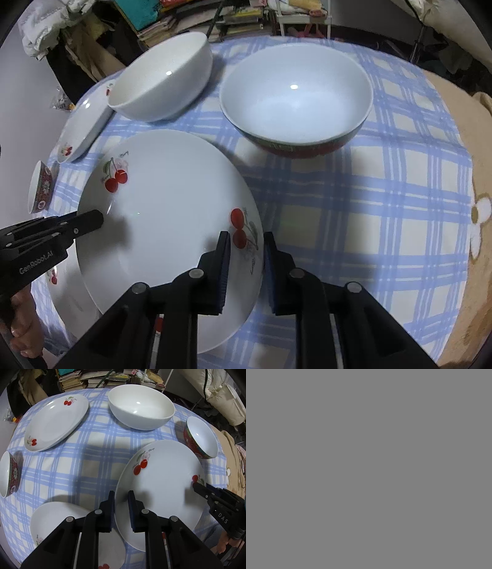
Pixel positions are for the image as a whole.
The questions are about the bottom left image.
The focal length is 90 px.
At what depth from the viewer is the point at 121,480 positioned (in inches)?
4.64

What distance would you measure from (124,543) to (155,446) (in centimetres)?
17.1

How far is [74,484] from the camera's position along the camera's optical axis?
0.145 metres

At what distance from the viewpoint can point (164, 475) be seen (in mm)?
153

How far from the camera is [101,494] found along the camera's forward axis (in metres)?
0.148

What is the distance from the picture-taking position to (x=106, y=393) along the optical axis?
8.15 inches

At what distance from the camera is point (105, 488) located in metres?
0.150

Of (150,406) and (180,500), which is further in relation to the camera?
(150,406)

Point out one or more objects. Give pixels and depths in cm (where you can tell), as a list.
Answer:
- blue checked cloth (95, 455): 16.0 cm
- white cherry plate (162, 485): 15.2 cm
- white chair (222, 396)
- red-sided bowl (201, 438)
- large white bowl (141, 409): 19.8 cm

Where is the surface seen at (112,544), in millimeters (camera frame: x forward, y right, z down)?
(113, -14, 117)

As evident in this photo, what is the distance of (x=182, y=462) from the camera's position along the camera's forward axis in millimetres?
151

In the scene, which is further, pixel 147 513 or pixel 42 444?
pixel 42 444

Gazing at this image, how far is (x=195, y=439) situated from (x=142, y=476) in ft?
0.424

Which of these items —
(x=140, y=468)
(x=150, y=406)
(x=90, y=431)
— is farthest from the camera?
(x=150, y=406)

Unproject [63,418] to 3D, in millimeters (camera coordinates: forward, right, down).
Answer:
(179, -144, -128)

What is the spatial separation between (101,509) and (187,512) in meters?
0.170

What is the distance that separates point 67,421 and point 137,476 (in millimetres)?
197

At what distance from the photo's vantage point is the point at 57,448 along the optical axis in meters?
0.155
